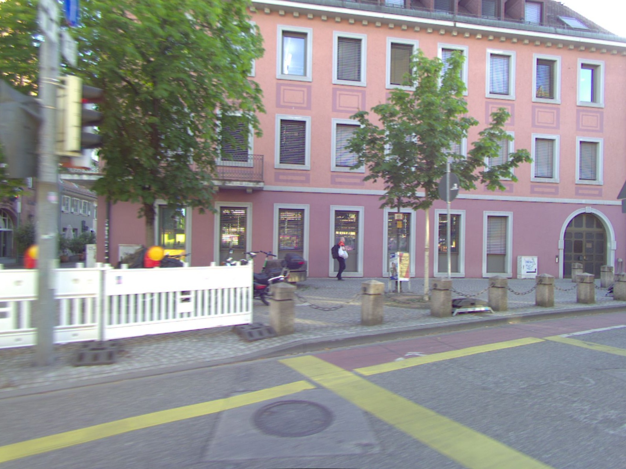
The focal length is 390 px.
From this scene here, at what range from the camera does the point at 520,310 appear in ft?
26.5

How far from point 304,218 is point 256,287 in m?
7.84

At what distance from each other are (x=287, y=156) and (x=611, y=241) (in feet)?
53.6

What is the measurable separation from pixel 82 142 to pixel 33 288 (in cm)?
182

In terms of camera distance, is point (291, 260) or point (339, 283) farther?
point (339, 283)

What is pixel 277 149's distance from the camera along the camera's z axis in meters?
16.2

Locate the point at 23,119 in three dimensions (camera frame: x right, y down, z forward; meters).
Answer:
(-3.19, -1.22, 4.29)

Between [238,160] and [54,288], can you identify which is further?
[238,160]

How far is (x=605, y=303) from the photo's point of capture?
31.4 feet

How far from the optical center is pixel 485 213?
17874 millimetres

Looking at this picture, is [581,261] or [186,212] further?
[581,261]

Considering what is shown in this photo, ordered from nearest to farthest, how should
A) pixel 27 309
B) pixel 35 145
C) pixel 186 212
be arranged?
1. pixel 35 145
2. pixel 27 309
3. pixel 186 212

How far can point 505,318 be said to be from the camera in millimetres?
7751

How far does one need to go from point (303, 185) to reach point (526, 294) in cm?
916

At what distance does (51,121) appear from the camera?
14.7ft

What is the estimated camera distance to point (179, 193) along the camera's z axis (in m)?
9.89

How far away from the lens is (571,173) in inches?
728

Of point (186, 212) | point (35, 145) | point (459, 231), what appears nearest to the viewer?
point (35, 145)

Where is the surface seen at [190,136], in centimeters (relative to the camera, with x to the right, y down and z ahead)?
(-282, -217, 892)

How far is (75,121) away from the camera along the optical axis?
14.9ft

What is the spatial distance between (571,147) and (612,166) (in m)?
2.47

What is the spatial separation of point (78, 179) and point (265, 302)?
10912 mm

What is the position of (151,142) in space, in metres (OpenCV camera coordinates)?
(-3.69, -2.01, 8.83)
